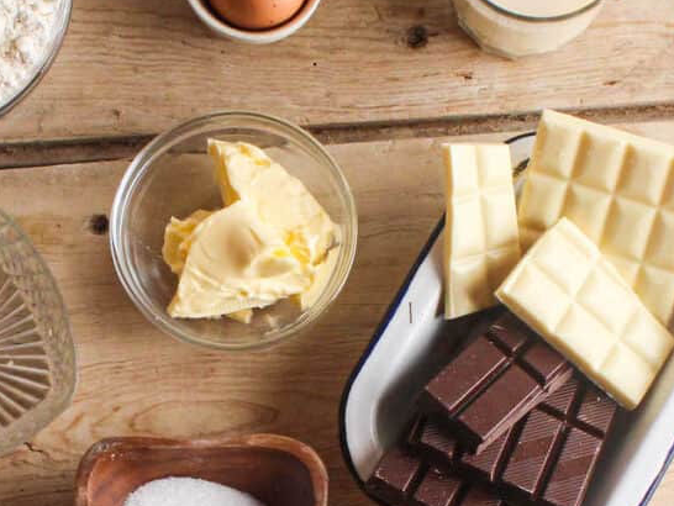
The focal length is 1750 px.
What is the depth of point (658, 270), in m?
0.73
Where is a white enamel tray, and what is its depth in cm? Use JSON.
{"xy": [631, 433], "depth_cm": 72.3}
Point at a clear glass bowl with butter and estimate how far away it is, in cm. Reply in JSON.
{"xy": [193, 190], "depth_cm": 77.4}
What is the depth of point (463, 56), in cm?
78.0
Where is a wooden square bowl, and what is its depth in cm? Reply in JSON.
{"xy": [227, 467], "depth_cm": 74.4}
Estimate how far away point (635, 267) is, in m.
0.73
